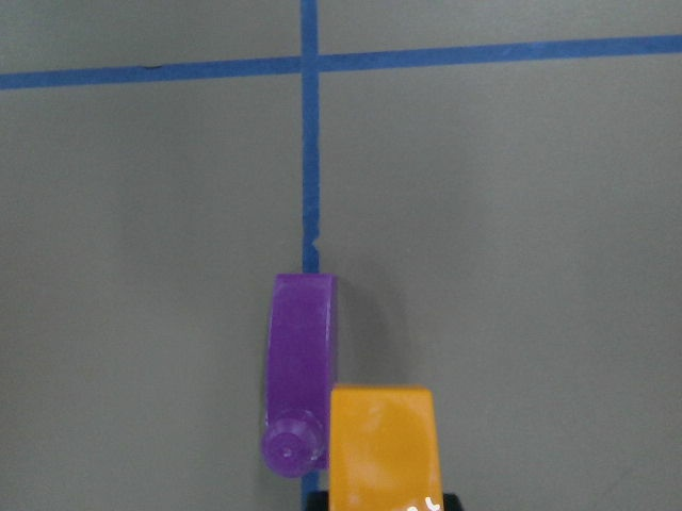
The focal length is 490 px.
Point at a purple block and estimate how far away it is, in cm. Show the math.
Position in the image: (302, 346)
Edges: (293, 476), (308, 274)
Span in pixels = sqrt((308 - 293)^2 + (476 - 274)^2) = 203 px
True span ≈ 9.4 cm
Distance = focal length * true span / span in pixels = 490 * 9.4 / 203 = 22.7 cm
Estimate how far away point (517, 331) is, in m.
0.264
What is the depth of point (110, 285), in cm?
29.2
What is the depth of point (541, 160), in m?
0.266
